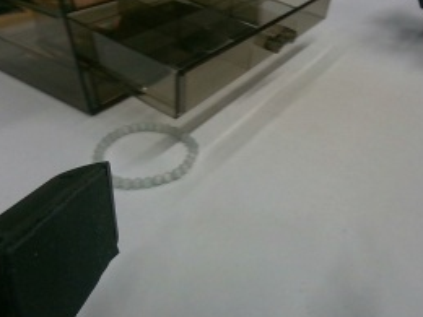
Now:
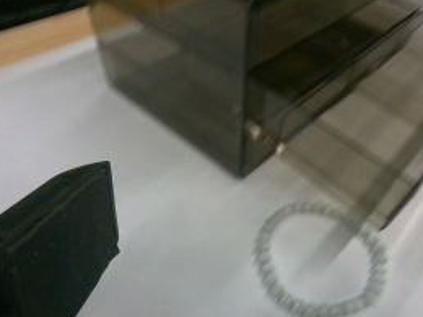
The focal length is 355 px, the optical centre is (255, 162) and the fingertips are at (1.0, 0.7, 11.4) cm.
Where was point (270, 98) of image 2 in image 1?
[97, 36]
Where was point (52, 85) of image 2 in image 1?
out of view
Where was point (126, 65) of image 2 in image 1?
out of view
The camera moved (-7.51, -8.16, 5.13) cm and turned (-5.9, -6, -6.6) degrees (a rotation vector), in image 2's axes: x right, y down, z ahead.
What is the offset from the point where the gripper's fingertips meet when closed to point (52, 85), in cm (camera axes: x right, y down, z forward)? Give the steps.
Match in image 1: out of view, so can't triangulate
Estimated depth ≈ 25.5 cm
Right of the camera = (x - centre x) * depth / focal length = (52 - 255) * 25.5 / 355 = -14.6 cm
Down from the camera = (y - centre y) * depth / focal length = (85 - 162) * 25.5 / 355 = -5.5 cm
Offset = (right, down, depth) - fingertips = (-14.6, -5.5, 25.5) - (1.0, 0.7, 11.4) = (-15.6, -6.2, 14.1) cm
Is that point where the fingertips would close? no
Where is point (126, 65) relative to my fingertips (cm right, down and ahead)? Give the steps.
Match in image 1: out of view, so can't triangulate
Estimated depth ≈ 22.6 cm
Right of the camera = (x - centre x) * depth / focal length = (126 - 255) * 22.6 / 355 = -8.2 cm
Down from the camera = (y - centre y) * depth / focal length = (65 - 162) * 22.6 / 355 = -6.2 cm
Offset = (right, down, depth) - fingertips = (-8.2, -6.2, 22.6) - (1.0, 0.7, 11.4) = (-9.2, -6.9, 11.2) cm
Is that point where the fingertips would close? no
